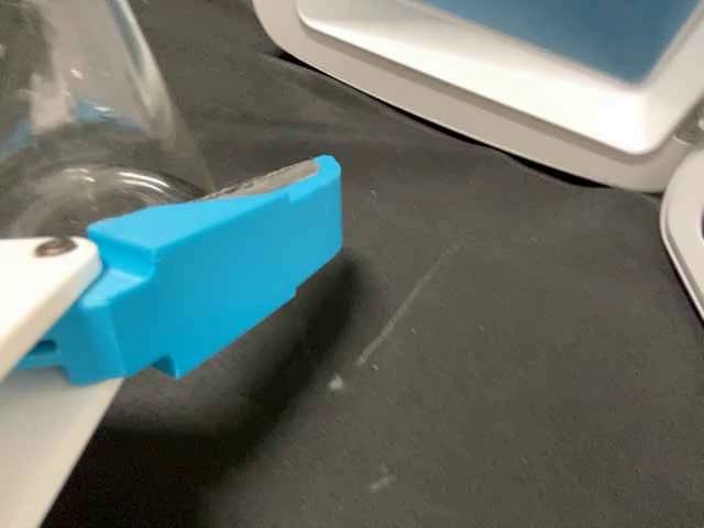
Tell me which of the spot at [354, 311] and the spot at [637, 153] sits nearer to the lens. -> The spot at [354, 311]
the depth at the spot at [444, 87] in cm? No need to be exact. Don't use digits. -> Twenty-seven centimetres
What is the depth value of the spot at [474, 65] in cm? No need to be exact. Don't use digits. -> Twenty-nine centimetres
how far between the spot at [474, 65] and the spot at [637, 153]
Measure in cm. No need to be exact. Don't use digits. -> Ten centimetres
